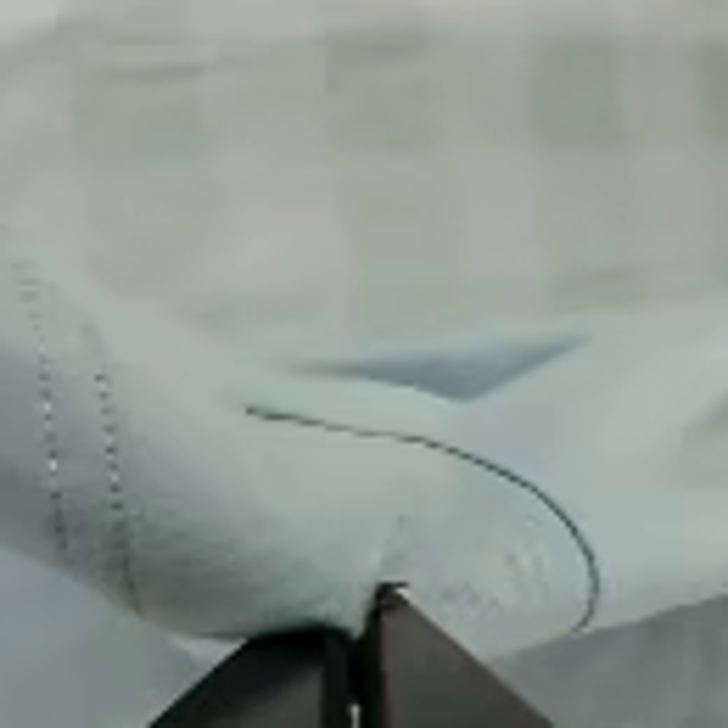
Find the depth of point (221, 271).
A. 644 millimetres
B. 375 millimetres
B
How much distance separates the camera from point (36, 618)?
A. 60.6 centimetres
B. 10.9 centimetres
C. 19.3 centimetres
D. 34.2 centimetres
D
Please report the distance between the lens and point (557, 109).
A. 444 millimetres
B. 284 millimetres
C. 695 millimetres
A
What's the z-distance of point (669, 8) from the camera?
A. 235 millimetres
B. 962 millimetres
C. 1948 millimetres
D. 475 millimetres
D
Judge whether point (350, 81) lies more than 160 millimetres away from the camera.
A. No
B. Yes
B
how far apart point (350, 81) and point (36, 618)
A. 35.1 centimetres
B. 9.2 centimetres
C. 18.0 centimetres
C
